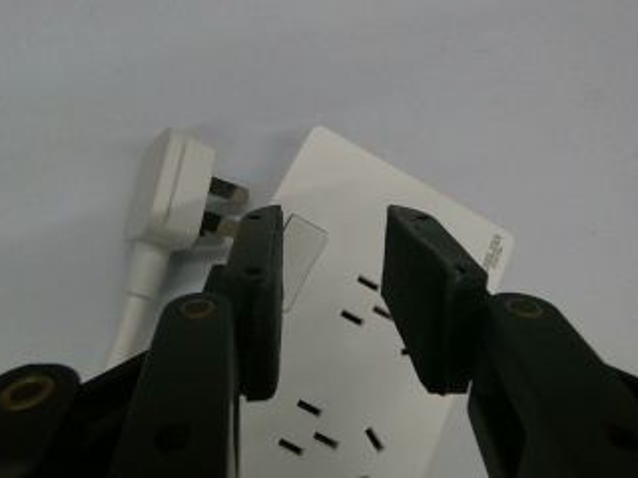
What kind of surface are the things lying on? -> A plain, pale grey surface
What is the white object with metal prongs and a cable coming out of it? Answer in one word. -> Plug
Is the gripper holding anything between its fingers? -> No, the fingers are open
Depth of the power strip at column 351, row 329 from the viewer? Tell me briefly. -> In camera coordinates, the power strip at column 351, row 329 has a depth of 14.2 cm.
